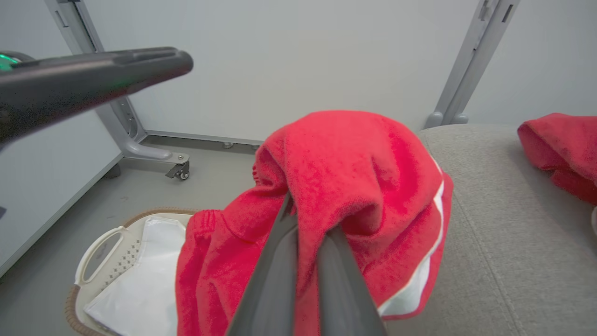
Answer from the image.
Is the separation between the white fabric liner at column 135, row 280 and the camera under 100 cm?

Yes.

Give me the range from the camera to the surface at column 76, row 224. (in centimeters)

60.9 cm.

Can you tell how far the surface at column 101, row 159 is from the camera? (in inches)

25.0 in.

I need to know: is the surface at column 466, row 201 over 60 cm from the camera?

No.

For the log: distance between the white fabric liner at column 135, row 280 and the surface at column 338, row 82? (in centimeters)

64.2 cm.

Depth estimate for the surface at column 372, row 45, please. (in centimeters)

54.6 cm.

